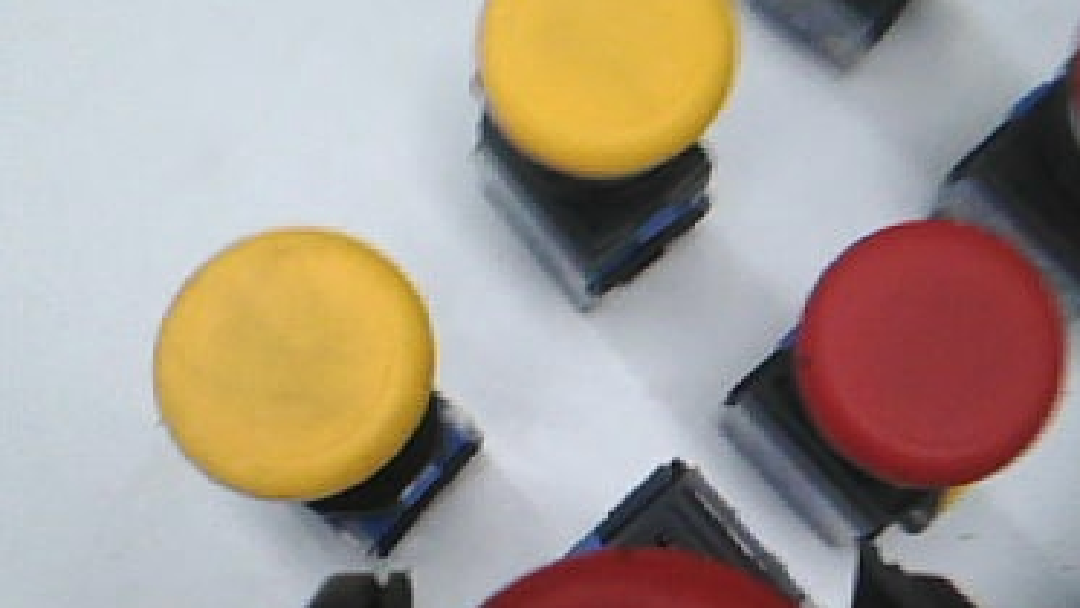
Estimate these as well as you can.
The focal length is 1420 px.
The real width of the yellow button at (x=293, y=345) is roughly 3.8cm.
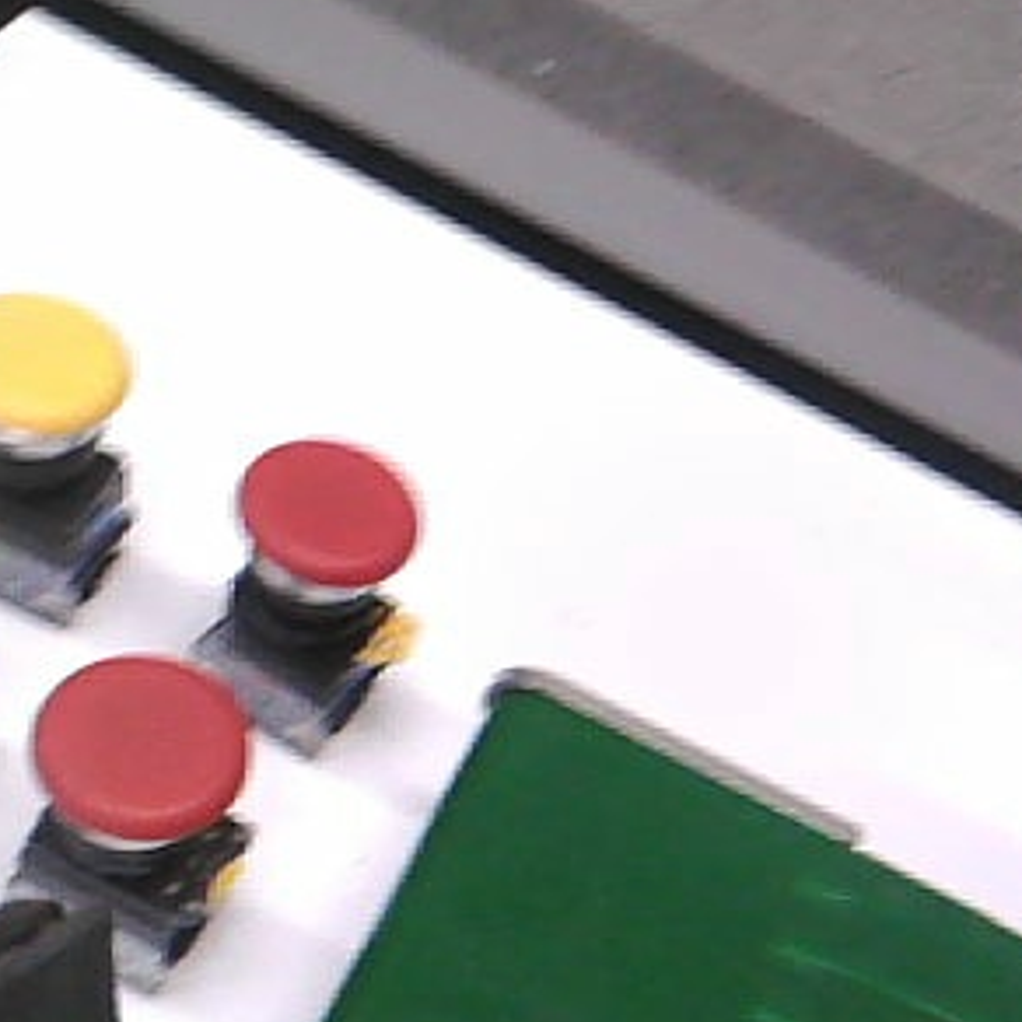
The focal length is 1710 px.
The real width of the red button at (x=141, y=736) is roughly 3.6cm.
